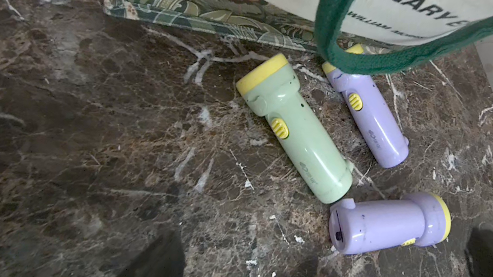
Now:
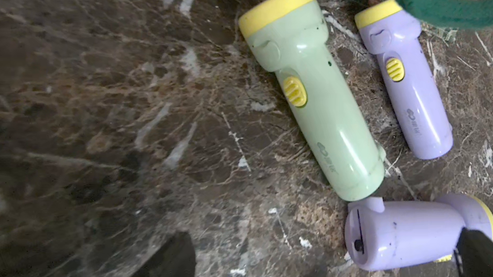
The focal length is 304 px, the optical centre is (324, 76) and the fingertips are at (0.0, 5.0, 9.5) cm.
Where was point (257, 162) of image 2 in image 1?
[258, 182]
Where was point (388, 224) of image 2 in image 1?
[358, 217]
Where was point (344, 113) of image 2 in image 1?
[316, 139]
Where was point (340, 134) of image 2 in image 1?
[315, 155]
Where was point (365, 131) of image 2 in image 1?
[335, 151]
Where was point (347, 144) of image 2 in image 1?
[320, 161]
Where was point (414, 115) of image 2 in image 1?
[374, 134]
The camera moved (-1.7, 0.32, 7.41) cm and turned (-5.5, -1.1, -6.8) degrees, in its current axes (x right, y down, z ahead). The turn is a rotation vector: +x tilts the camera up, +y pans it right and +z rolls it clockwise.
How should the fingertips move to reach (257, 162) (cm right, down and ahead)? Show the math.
Match in image 1: (258, 182)
Lens distortion: small, but non-square pixels can throw off triangulation
Estimated depth ≈ 17.3 cm
Right of the camera ≈ -3.8 cm
Down from the camera ≈ 4.6 cm
Offset = (right, down, depth) - fingertips = (-3.8, 4.6, 17.3) - (0.0, 5.0, 9.5) = (-3.8, -0.4, 7.8) cm
Between the fingers? no
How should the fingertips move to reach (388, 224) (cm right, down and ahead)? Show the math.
Match in image 1: (358, 217)
Lens distortion: small
With the camera's turn undone = (358, 217) rotated by (5.5, 1.1, 6.8) degrees = (348, 186)
Shift in x = 348 - 388 = -40 px
Pixels from centre = 348 - 324 = 24 px
Depth = (focal length × move right - pixels from centre × move ahead) / shift = (304 × (-1.7) - 24 × 7.41) / (-40) = (-516.8 - 177.84) / (-40) = -694.64 / (-40) = 17.4 cm
Right of the camera ≈ 3.7 cm
Down from the camera ≈ 7.9 cm
Offset = (right, down, depth) - fingertips = (3.7, 7.9, 17.4) - (0.0, 5.0, 9.5) = (3.7, 2.9, 7.9) cm
Between the fingers? no
